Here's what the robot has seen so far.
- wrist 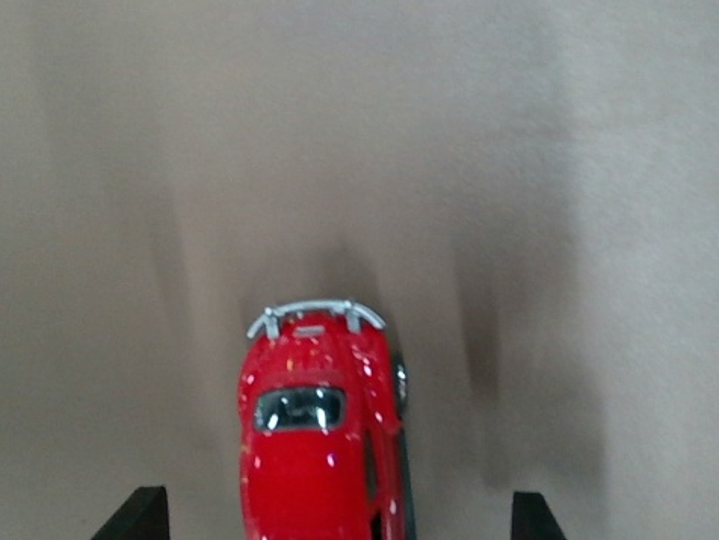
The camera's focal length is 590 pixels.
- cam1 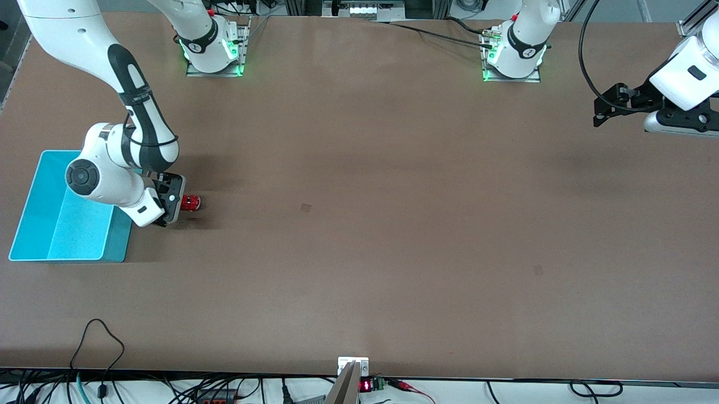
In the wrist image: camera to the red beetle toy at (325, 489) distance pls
Estimated at 5.6 in.
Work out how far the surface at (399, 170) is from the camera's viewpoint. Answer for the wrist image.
Approximately 6.5 in.
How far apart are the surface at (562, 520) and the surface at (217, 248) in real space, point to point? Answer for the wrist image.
They're about 5.2 in apart.
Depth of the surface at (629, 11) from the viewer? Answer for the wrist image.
Approximately 5.8 in.
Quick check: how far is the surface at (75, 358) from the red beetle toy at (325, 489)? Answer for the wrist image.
~4.0 in
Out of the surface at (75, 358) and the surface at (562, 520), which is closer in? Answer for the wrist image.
It looks like the surface at (562, 520) is nearer.
